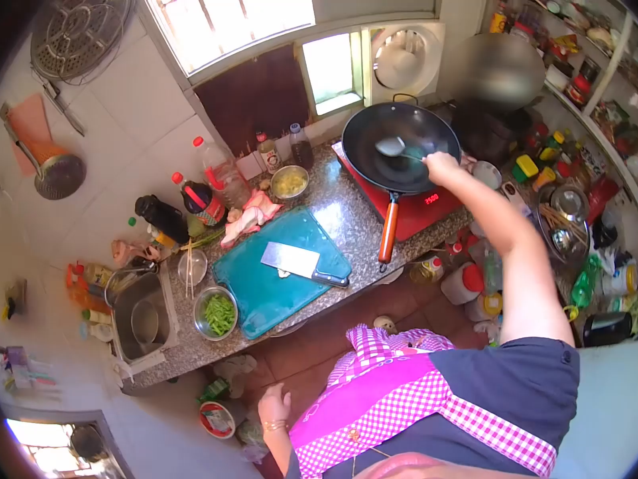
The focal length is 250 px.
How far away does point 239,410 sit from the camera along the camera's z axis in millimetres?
1102

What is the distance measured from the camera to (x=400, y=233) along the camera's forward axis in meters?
0.671

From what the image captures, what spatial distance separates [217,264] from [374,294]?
904 mm

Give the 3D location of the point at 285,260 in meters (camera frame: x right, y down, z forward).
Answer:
(-0.104, 0.066, 0.752)

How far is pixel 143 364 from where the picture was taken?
710 millimetres

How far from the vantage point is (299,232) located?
0.792 m

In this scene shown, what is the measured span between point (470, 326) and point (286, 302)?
1147mm

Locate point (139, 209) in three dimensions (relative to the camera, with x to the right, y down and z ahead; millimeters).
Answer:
(-599, -99, 646)

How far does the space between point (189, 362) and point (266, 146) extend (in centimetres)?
78.7

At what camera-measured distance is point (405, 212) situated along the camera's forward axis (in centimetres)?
66.7

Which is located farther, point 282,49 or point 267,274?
point 267,274

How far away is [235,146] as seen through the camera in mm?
726

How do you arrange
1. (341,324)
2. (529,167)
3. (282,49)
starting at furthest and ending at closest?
(341,324) > (529,167) > (282,49)

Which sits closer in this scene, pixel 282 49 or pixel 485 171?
pixel 282 49

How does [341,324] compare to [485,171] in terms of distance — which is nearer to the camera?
[485,171]

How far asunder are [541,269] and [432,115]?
0.626 metres

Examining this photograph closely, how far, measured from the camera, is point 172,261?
84.7 cm

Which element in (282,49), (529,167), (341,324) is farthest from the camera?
(341,324)

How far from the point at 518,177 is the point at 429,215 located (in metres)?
0.495

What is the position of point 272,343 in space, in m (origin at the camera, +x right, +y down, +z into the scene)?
(-0.295, 0.638, 1.392)

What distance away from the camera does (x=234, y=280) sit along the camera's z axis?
766 mm

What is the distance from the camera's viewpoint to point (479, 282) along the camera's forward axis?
105.9cm

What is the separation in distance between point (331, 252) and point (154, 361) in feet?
2.689
